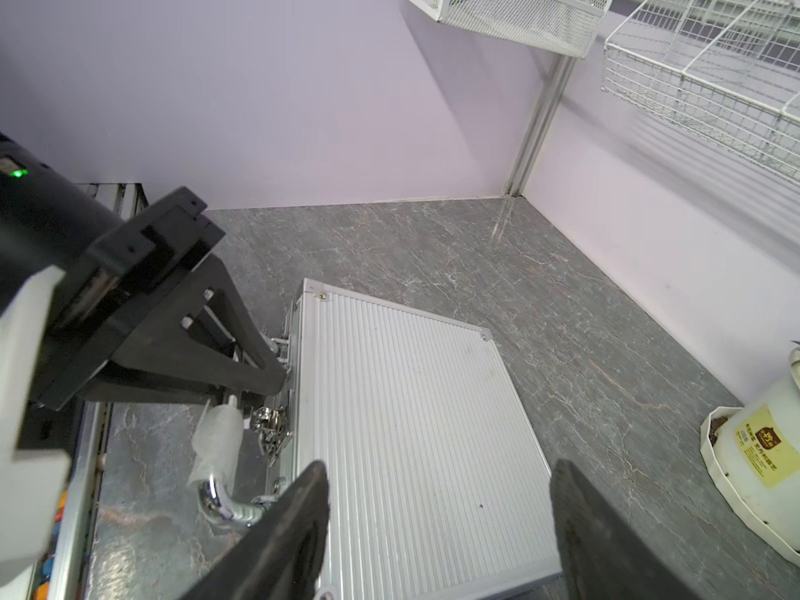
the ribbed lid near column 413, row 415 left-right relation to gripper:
left
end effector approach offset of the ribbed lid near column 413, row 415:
6.3 inches
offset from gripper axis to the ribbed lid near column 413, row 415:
left 1.0 inches, down 5.5 inches
